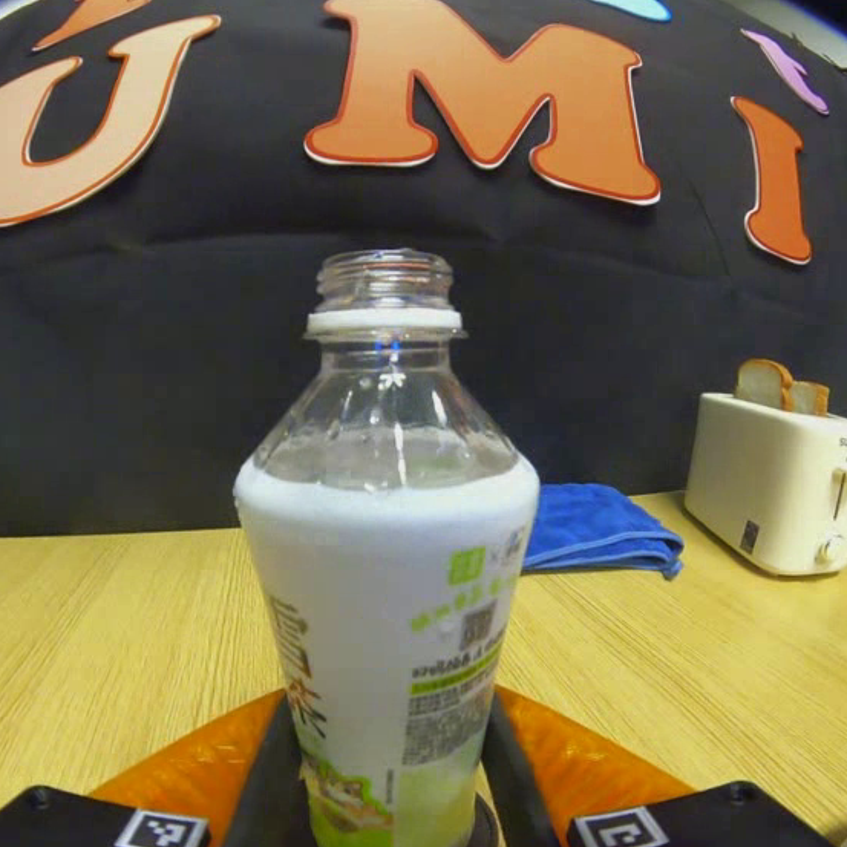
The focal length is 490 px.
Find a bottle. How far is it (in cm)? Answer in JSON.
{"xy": [383, 493], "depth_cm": 8.5}
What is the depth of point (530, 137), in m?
0.39
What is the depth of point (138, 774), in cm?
8.9
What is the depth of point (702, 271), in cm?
48.2
